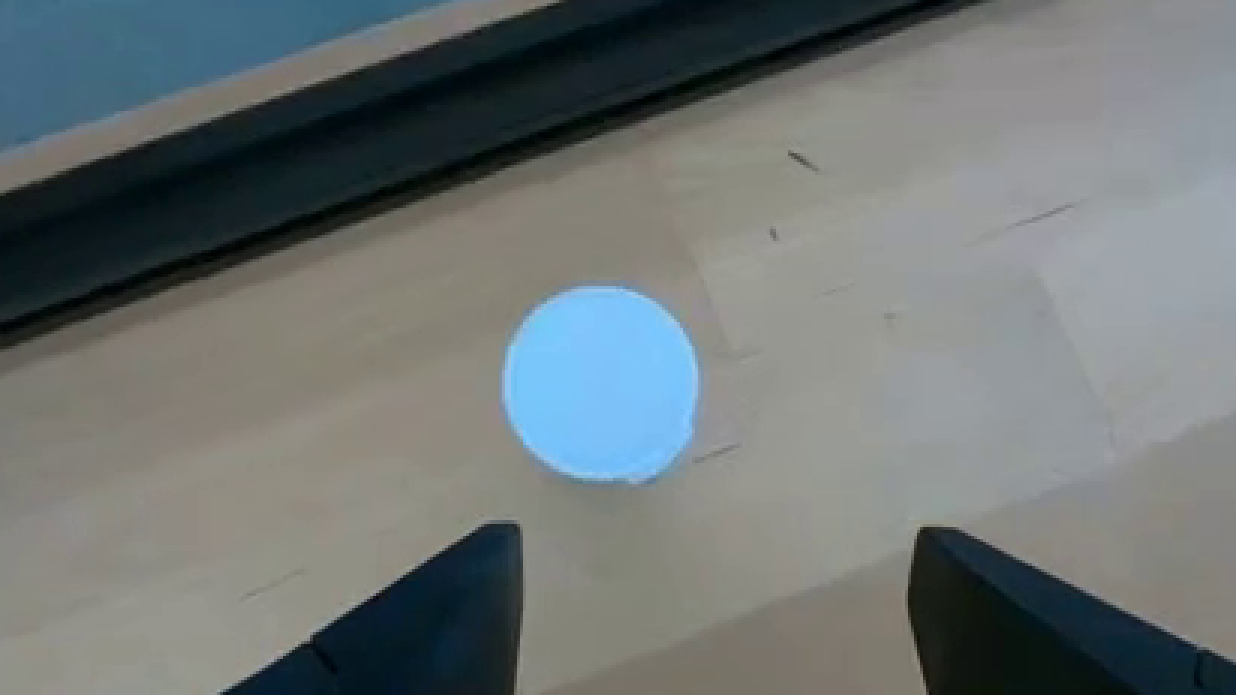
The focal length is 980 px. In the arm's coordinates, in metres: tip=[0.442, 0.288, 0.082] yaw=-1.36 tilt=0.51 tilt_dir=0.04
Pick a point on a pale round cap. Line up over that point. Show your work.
Pale round cap: pixel (602, 383)
Going straight down, the gripper lands at: (642, 578)
Offset right in the image ≈ -0.012 m
Offset up in the image ≈ 0.026 m
Image right, in the arm's axes = (cos(yaw), sin(yaw)) = (cos(-1.36), sin(-1.36)) = (0.209, -0.978)
Image up, in the arm's axes = (-sin(yaw), cos(yaw)) = (0.978, 0.209)
Move = offset right × image right + offset up × image up = -0.012 × (0.209, -0.978) + 0.026 × (0.978, 0.209) = (0.023, 0.017) m
Target = tip + move = (0.442, 0.288) + (0.023, 0.017) = (0.465, 0.305) m
Distance to move = √(0.023² + 0.017²) = 0.029 m
Lined up already (within 0.02 m)? 0.029 ≥ 0.02, so no
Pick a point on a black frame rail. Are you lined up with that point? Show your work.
Black frame rail: pixel (260, 151)
Going straight down, the gripper lands at: (642, 578)
Offset right in the image ≈ -0.073 m
Offset up in the image ≈ 0.077 m
Image right, in the arm's axes = (cos(yaw), sin(yaw)) = (cos(-1.36), sin(-1.36)) = (0.209, -0.978)
Image up, in the arm's axes = (-sin(yaw), cos(yaw)) = (0.978, 0.209)
Move = offset right × image right + offset up × image up = -0.073 × (0.209, -0.978) + 0.077 × (0.978, 0.209) = (0.060, 0.087) m
Target = tip + move = (0.442, 0.288) + (0.060, 0.087) = (0.502, 0.375) m
Distance to move = √(0.060² + 0.087²) = 0.106 m
Lined up (within 0.02 m)? 0.106 ≥ 0.02, so no
